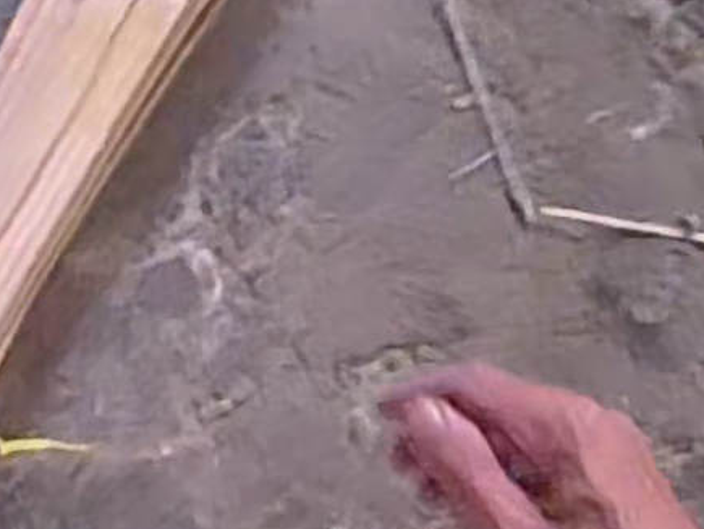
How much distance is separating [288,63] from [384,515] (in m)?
0.220

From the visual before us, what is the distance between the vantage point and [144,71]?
0.576 m

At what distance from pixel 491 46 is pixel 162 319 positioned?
20.9 cm

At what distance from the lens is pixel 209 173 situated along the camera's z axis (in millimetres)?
607

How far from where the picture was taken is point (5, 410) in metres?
0.570

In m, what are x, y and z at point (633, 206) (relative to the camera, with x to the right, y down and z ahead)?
(0.137, -0.028, 0.616)

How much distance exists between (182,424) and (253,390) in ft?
0.119

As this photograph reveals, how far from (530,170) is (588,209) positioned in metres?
0.034

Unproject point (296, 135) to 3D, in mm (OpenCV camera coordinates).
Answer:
(-26, -62, 615)

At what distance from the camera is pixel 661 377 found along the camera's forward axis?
606 mm

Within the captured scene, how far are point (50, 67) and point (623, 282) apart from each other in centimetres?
28.3

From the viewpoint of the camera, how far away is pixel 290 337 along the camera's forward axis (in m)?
0.600

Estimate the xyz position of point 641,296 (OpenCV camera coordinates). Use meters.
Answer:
(0.139, 0.016, 0.608)

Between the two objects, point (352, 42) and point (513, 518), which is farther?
point (352, 42)

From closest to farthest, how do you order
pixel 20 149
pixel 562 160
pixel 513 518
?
pixel 513 518
pixel 20 149
pixel 562 160

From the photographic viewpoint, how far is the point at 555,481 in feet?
1.379

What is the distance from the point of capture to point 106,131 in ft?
1.872

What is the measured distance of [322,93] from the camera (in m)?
0.619

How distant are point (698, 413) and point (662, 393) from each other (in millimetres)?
20

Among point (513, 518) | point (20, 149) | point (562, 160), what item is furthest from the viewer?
point (562, 160)

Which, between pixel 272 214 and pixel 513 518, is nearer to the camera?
pixel 513 518

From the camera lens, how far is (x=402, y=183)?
0.618 m

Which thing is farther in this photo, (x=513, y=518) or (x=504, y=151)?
(x=504, y=151)
